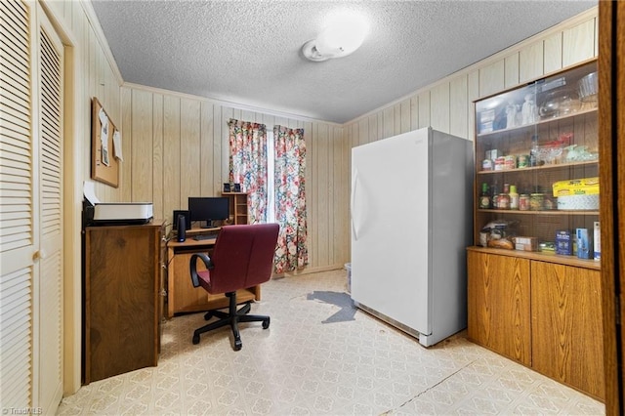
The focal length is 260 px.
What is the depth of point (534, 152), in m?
1.925
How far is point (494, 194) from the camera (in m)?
2.141
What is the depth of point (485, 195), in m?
2.152
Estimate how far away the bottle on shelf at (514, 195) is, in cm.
202.7
